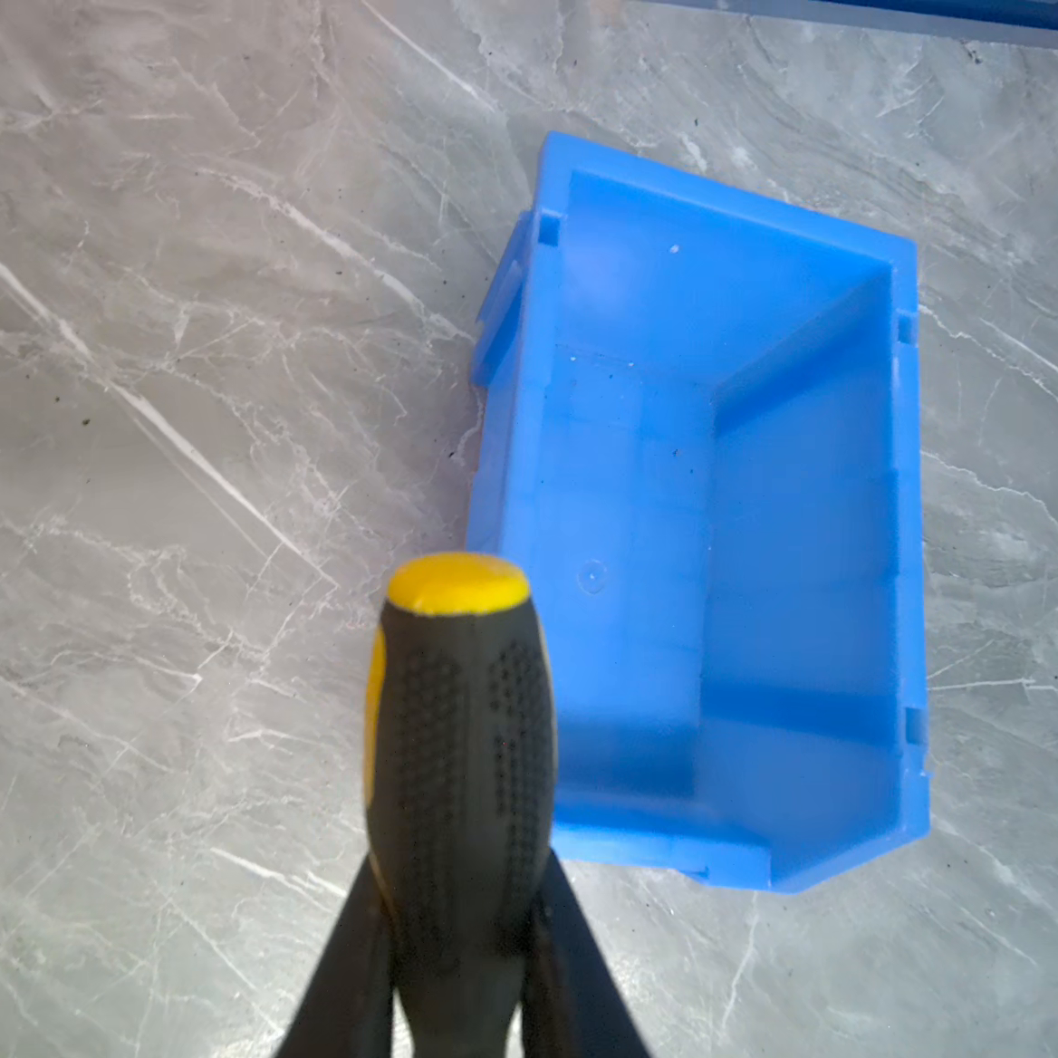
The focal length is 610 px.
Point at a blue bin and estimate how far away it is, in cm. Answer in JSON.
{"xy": [696, 371], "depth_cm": 32.6}
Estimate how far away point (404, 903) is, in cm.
7.3
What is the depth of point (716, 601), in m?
0.31
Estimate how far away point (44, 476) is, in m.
0.27
